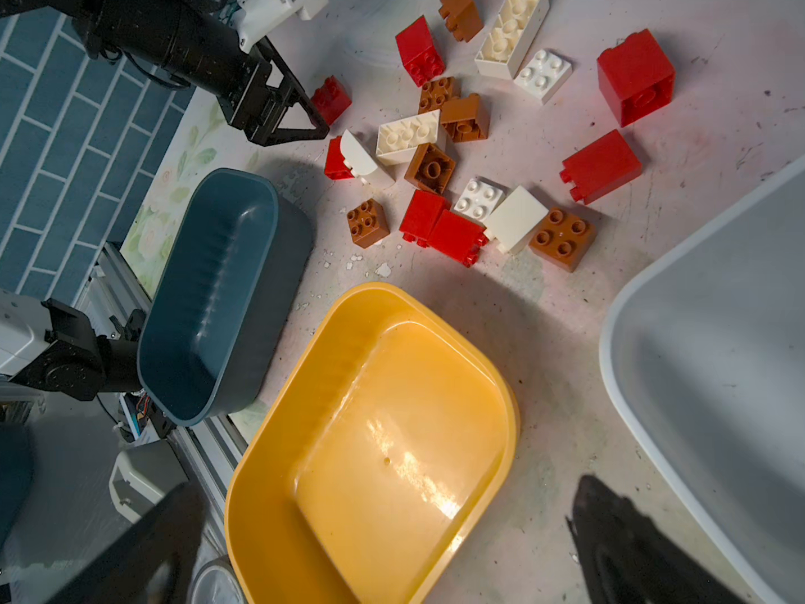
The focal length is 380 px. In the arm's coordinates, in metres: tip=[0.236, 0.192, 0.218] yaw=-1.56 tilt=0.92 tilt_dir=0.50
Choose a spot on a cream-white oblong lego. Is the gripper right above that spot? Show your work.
Cream-white oblong lego: pixel (526, 5)
Spot straight below the gripper: (511, 448)
Offset right in the picture ~ 0.038 m
Offset up in the picture ~ 0.320 m
Picture right, in the arm's axes = (cos(yaw), sin(yaw)) = (cos(-1.56), sin(-1.56)) = (0.011, -1.000)
Picture up, in the arm's axes = (-sin(yaw), cos(yaw)) = (1.000, 0.011)
Move = offset right * picture right + offset up * picture up = 0.038 * (0.011, -1.000) + 0.320 * (1.000, 0.011) = (0.320, -0.034) m
Goal = tip + move = (0.236, 0.192) + (0.320, -0.034) = (0.556, 0.158) m
Length of the move = sqrt(0.320**2 + (-0.034)**2) = 0.322 m
Lined up (within 0.02 m)? 0.322 >= 0.02, so no
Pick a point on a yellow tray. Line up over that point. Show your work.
Yellow tray: pixel (372, 469)
Spot straight below the gripper: (511, 448)
Offset right in the picture ~ -0.131 m
Offset up in the picture ~ -0.025 m
Picture right, in the arm's axes = (cos(yaw), sin(yaw)) = (cos(-1.56), sin(-1.56)) = (0.011, -1.000)
Picture up, in the arm's axes = (-sin(yaw), cos(yaw)) = (1.000, 0.011)
Move = offset right * picture right + offset up * picture up = -0.131 * (0.011, -1.000) + (-0.025) * (1.000, 0.011) = (-0.026, 0.131) m
Goal = tip + move = (0.236, 0.192) + (-0.026, 0.131) = (0.210, 0.323) m
Length of the move = sqrt((-0.026)**2 + 0.131**2) = 0.134 m
Lined up to begin with (within 0.02 m)? 0.134 >= 0.02, so no
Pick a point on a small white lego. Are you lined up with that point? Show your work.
Small white lego: pixel (548, 71)
Spot straight below the gripper: (511, 448)
Offset right in the picture ~ 0.047 m
Offset up in the picture ~ 0.263 m
Picture right, in the arm's axes = (cos(yaw), sin(yaw)) = (cos(-1.56), sin(-1.56)) = (0.011, -1.000)
Picture up, in the arm's axes = (-sin(yaw), cos(yaw)) = (1.000, 0.011)
Move = offset right * picture right + offset up * picture up = 0.047 * (0.011, -1.000) + 0.263 * (1.000, 0.011) = (0.264, -0.044) m
Goal = tip + move = (0.236, 0.192) + (0.264, -0.044) = (0.500, 0.148) m
Length of the move = sqrt(0.264**2 + (-0.044)**2) = 0.268 m
Lined up (within 0.02 m)? 0.268 >= 0.02, so no
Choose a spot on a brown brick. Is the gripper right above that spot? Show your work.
Brown brick: pixel (433, 166)
Spot straight below the gripper: (511, 448)
Offset right in the picture ~ -0.054 m
Offset up in the picture ~ 0.211 m
Picture right, in the arm's axes = (cos(yaw), sin(yaw)) = (cos(-1.56), sin(-1.56)) = (0.011, -1.000)
Picture up, in the arm's axes = (-sin(yaw), cos(yaw)) = (1.000, 0.011)
Move = offset right * picture right + offset up * picture up = -0.054 * (0.011, -1.000) + 0.211 * (1.000, 0.011) = (0.210, 0.056) m
Goal = tip + move = (0.236, 0.192) + (0.210, 0.056) = (0.446, 0.248) m
Length of the move = sqrt(0.210**2 + 0.056**2) = 0.217 m
Lined up (within 0.02 m)? 0.217 >= 0.02, so no
